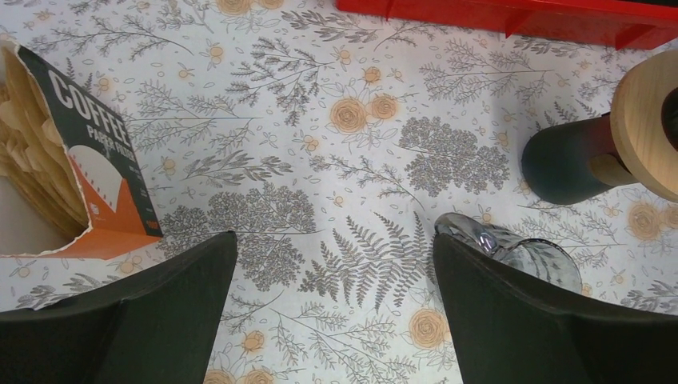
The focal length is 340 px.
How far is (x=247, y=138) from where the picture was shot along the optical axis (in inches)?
14.03

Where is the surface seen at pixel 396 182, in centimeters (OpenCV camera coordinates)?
(5.9, -1.5, 36.8)

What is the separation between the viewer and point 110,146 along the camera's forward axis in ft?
0.931

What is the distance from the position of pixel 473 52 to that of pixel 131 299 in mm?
430

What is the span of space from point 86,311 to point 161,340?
27 millimetres

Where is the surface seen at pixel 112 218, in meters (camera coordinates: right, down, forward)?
(-0.161, 0.016, 0.240)

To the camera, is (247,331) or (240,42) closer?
(247,331)

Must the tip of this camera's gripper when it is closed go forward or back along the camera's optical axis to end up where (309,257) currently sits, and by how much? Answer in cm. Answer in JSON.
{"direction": "forward", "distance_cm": 19.7}

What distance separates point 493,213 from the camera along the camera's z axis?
14.81 inches

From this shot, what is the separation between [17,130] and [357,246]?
0.278 m

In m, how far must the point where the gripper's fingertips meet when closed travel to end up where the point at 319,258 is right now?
0.204

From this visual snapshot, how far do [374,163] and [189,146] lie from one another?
192 mm

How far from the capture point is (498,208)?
0.378 m

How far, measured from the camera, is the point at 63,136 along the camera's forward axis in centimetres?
21.6

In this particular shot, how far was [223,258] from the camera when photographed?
0.438 ft

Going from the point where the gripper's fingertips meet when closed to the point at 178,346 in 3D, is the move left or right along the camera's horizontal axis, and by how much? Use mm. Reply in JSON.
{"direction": "left", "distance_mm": 44}

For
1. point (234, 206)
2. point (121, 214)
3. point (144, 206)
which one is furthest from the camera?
point (234, 206)

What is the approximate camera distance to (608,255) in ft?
1.264

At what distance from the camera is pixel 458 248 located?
0.400ft

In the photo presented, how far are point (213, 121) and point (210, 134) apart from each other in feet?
0.046

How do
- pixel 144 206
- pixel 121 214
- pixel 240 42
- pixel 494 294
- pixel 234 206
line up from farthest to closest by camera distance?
pixel 240 42 → pixel 234 206 → pixel 144 206 → pixel 121 214 → pixel 494 294

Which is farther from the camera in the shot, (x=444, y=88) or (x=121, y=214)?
(x=444, y=88)

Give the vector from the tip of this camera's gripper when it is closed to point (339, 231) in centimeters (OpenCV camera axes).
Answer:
(0.1, 1.8, 20.4)

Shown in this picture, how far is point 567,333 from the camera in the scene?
2.47 inches

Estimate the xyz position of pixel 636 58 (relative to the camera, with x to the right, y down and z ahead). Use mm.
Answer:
(373, -173, 430)

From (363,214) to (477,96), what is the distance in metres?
0.193

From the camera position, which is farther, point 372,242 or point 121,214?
point 372,242
